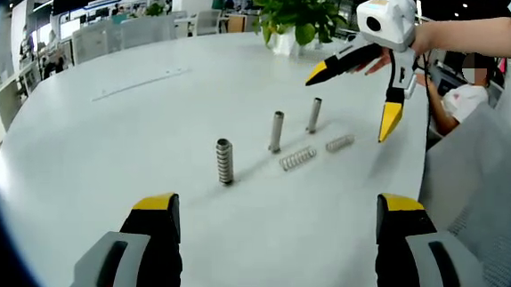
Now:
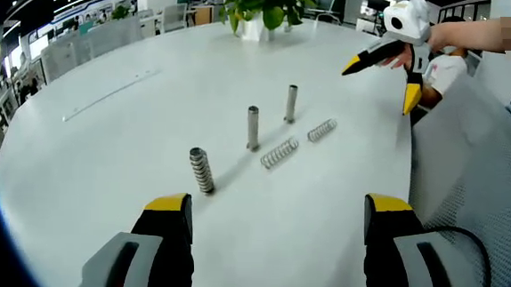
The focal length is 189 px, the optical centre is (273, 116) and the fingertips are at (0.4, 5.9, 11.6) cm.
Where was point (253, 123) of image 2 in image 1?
[277, 127]
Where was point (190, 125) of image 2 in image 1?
[214, 123]
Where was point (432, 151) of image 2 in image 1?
[442, 176]
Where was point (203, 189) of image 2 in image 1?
[222, 179]
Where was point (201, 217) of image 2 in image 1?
[217, 206]
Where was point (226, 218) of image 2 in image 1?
[240, 209]
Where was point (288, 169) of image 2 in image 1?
[305, 174]
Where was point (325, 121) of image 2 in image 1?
[344, 135]
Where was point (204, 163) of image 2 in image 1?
[228, 154]
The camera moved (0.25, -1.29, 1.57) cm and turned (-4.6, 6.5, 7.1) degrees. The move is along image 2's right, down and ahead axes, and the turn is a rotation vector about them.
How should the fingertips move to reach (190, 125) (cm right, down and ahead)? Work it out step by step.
Same point in image 1: (214, 123)
Lens distortion: small
With the camera's turn undone = (214, 123) rotated by (4.6, -6.5, -7.1) degrees = (190, 117)
Disparity in y = 117 - 125 = -8 px, too small to triangulate
Estimated depth ~ 26.1 cm
Right of the camera ~ -12.3 cm
Down from the camera ~ 1.4 cm
Offset = (right, down, depth) - fingertips = (-12.3, 1.4, 26.1) - (0.4, 5.9, 11.6) = (-12.7, -4.5, 14.5) cm
Would the fingertips close on that exact spot? no
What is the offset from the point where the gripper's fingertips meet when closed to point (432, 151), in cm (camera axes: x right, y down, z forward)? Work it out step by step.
Same point in image 1: (442, 176)
Lens distortion: too large to triangulate
Estimated depth ~ 20.9 cm
Right of the camera ~ 24.2 cm
Down from the camera ~ 5.4 cm
Offset = (right, down, depth) - fingertips = (24.2, 5.4, 20.9) - (0.4, 5.9, 11.6) = (23.8, -0.5, 9.3) cm
Would the fingertips close on that exact spot? no
